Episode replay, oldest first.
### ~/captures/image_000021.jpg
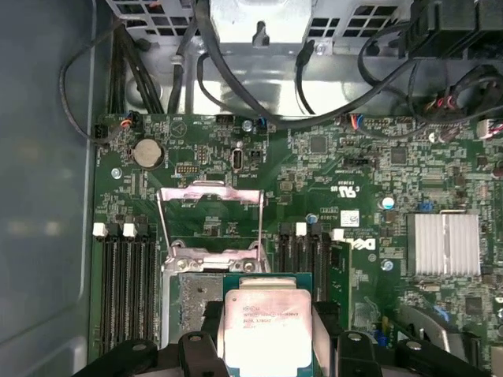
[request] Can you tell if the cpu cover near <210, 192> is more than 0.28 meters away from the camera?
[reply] nope
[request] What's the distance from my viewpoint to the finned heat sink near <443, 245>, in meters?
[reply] 0.210
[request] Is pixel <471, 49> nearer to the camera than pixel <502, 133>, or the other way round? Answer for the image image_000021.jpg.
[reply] pixel <471, 49>
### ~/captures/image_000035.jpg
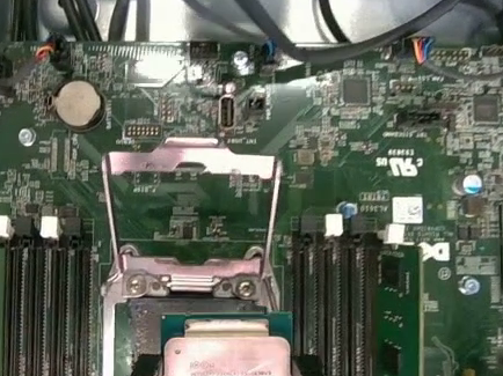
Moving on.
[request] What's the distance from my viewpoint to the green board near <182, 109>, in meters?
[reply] 0.203
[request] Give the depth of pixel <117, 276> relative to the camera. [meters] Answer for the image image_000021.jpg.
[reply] 0.218
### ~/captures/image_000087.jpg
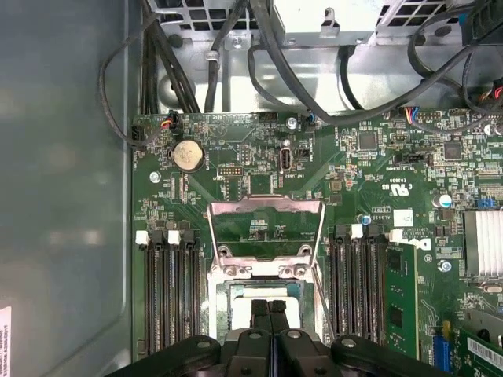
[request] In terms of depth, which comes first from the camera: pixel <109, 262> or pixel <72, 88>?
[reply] pixel <72, 88>
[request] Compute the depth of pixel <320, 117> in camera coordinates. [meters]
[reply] 0.194
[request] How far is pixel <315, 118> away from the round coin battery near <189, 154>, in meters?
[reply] 0.090
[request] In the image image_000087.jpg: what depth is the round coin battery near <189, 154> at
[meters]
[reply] 0.209
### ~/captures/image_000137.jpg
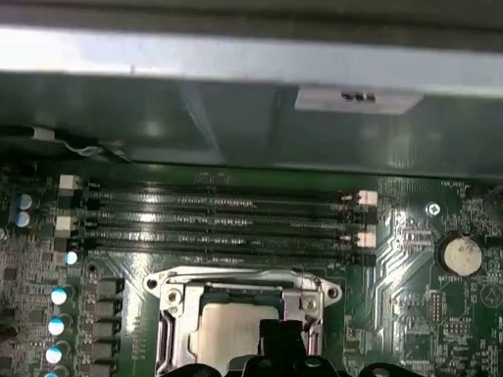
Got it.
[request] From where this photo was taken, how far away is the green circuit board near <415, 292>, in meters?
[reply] 0.202
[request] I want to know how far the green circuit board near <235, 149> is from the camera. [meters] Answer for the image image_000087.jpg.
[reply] 0.215
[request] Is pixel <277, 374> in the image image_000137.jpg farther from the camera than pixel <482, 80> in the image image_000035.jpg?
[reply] nope
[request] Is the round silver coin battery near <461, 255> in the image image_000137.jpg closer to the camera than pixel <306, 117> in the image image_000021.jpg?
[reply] yep
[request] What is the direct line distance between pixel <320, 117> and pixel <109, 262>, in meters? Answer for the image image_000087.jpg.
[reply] 0.156
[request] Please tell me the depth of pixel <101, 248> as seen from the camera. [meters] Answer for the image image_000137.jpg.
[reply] 0.202
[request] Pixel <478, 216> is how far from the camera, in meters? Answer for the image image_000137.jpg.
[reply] 0.206
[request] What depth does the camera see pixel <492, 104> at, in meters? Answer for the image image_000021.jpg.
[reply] 0.225
